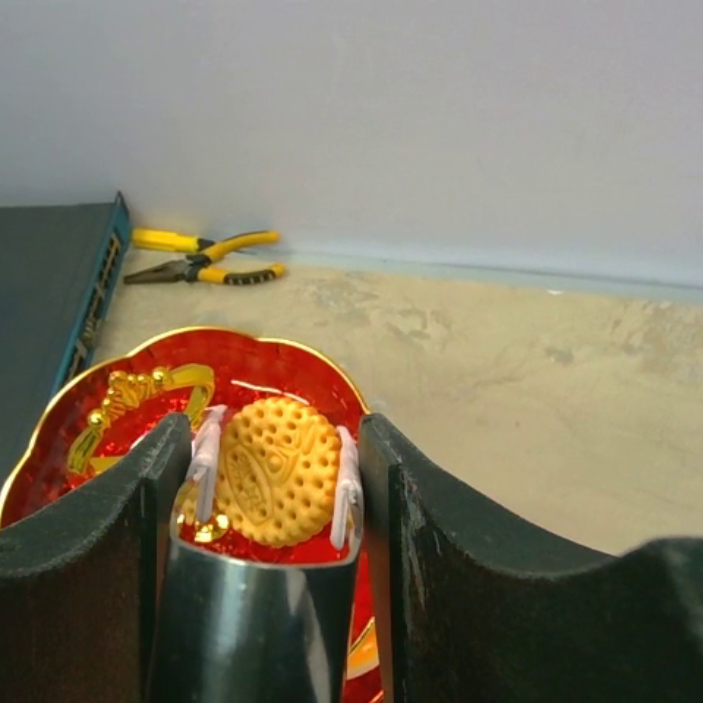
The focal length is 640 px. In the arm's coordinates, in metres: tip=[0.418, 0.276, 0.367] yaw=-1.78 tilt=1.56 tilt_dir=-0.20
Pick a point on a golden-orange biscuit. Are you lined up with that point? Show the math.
Golden-orange biscuit: at (280, 472)
Spot straight below the gripper: (365, 700)
Error right in the image ≈ 0.004 m
Error up in the image ≈ -0.022 m, ignoring height (the point only appears above the landing spot because of the viewpoint)
Image right, in the arm's axes = (cos(yaw), sin(yaw)) = (cos(-1.78), sin(-1.78)) = (-0.208, -0.978)
Image up, in the arm's axes = (-sin(yaw), cos(yaw)) = (0.978, -0.208)
Move = error right × image right + error up × image up = 0.004 × (-0.208, -0.978) + (-0.022) × (0.978, -0.208) = (-0.022, 0.001) m
New position = tip + move = (0.418, 0.276) + (-0.022, 0.001) = (0.396, 0.277) m
Distance to move = √((-0.022)² + 0.001²) = 0.022 m
Lined up (within 0.02 m)? 0.022 ≥ 0.02, so no
